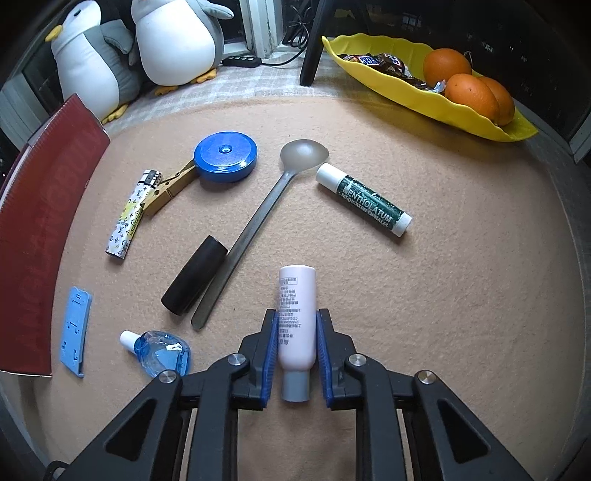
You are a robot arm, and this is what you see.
- I want to know how far the matte black cylinder located at column 194, row 276 is from the camera.
- Roughly 0.12 m.
- What's the camera's distance to the patterned lighter located at column 131, row 218?
- Roughly 0.15 m.
- Could you figure out which of the blue round tape measure located at column 225, row 157 and the pink plastic bottle located at column 296, row 310 is farther away?
- The blue round tape measure.
